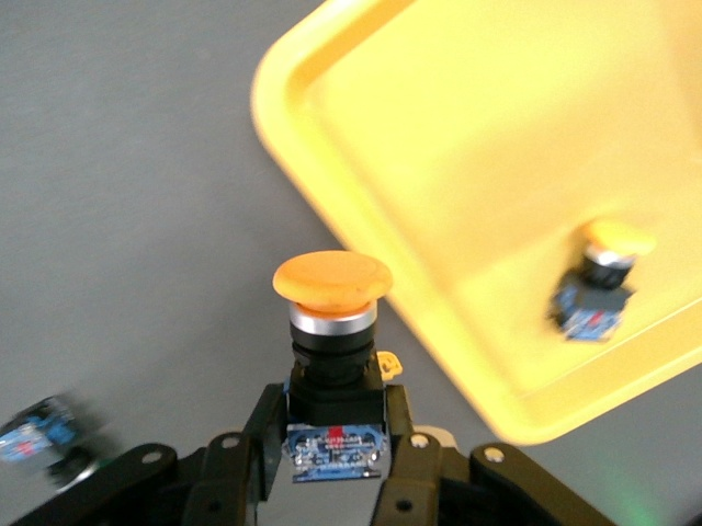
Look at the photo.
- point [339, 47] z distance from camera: 8.5 in.
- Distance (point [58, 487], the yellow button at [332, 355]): 12.3 in.
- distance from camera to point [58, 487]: 12.6 in.
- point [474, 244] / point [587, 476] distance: 10.9 in.
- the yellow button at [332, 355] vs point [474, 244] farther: Point [474, 244].
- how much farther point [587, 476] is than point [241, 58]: 6.6 in.
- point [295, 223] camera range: 10.6 in.
